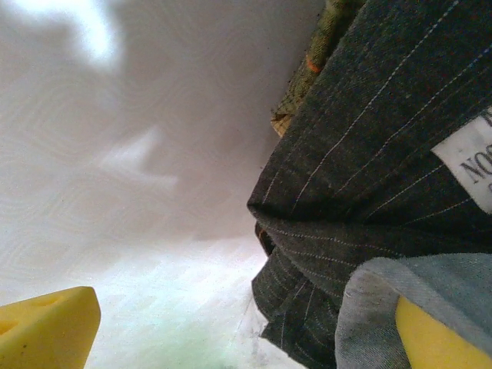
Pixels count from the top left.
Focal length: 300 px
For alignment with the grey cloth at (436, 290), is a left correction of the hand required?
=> no
